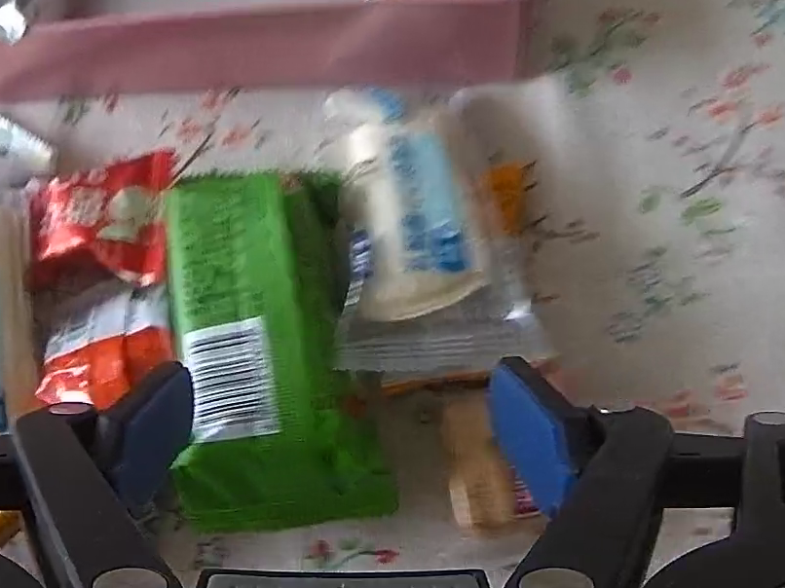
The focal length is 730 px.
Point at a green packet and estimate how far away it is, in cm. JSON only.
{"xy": [276, 456], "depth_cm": 16.6}
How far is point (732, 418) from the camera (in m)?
0.18
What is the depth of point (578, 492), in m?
0.07
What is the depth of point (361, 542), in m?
0.19
